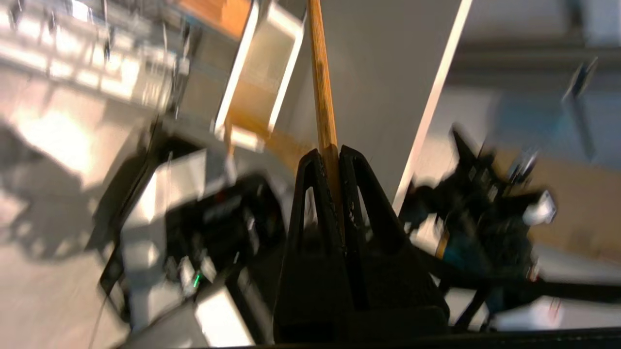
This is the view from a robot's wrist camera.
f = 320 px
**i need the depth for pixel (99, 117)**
Roughly 75.4 cm.

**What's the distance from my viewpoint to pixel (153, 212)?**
Roughly 65.2 cm.

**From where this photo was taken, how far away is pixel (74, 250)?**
Roughly 77.5 cm.

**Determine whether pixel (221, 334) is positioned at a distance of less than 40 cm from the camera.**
No.

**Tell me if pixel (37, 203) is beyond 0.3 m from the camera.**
Yes.

